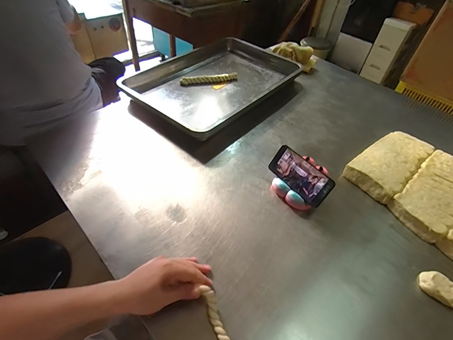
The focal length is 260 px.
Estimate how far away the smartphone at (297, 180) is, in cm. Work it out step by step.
Opposite edges: (274, 156), (326, 196)
Actual size parallel to the image plane ≈ 15.8 cm
Size in pixels = √((326 − 274)² + (196 − 156)²) = 66 px
Distance from the camera = focal length × actual size / size in pixels = 260 × 15.8 / 66 = 62.2 cm
